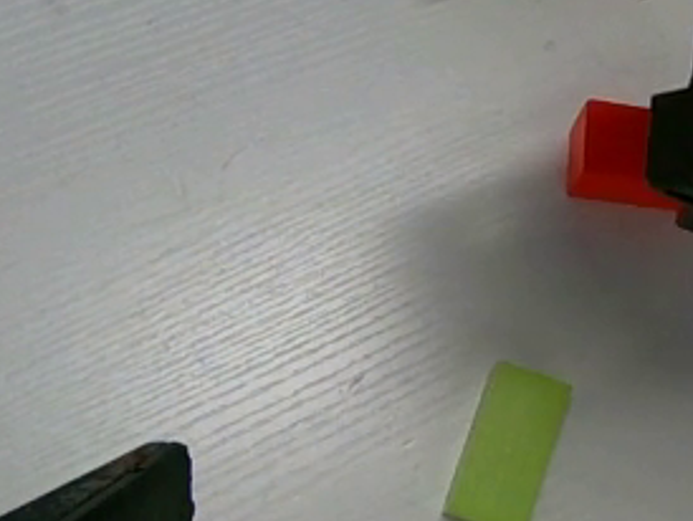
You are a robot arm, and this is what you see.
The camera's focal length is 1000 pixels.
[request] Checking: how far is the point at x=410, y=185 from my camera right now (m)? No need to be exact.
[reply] It's about 0.33 m away.
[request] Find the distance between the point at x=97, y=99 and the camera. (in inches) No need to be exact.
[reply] Its depth is about 13 in.
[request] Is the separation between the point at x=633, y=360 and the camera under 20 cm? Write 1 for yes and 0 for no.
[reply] 0
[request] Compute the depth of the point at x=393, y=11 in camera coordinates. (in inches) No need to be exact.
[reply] It's 14 in away.
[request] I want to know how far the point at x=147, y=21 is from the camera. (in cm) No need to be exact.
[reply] I'd estimate 35 cm.
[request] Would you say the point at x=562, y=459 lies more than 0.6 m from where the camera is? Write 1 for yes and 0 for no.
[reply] 0
